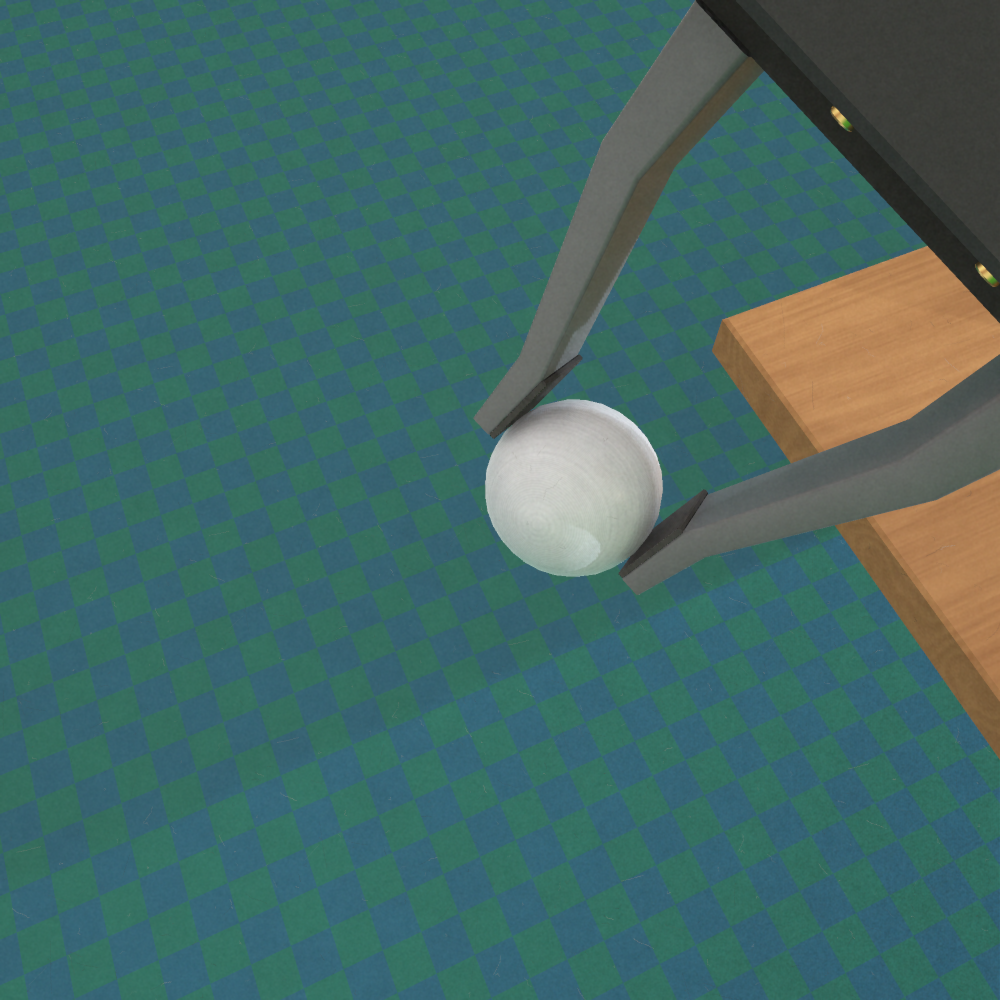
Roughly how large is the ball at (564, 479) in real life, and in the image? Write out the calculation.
True size ≈ 4.1 cm
Opposite edges: (511, 426), (636, 550)
Apparent size = √((636 − 511)² + (550 − 426)²) = 176 px
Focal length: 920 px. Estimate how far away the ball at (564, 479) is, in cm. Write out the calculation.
Distance = focal length × true size ÷ apparent size = 920 × 4.1 ÷ 176 = 21.4 cm
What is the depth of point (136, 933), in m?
1.079
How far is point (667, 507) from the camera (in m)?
1.368
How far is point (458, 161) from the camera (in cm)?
173.1
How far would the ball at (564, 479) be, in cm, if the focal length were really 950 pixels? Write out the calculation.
Distance = focal length × true size ÷ apparent size = 950 × 4.1 ÷ 176 = 22.1 cm
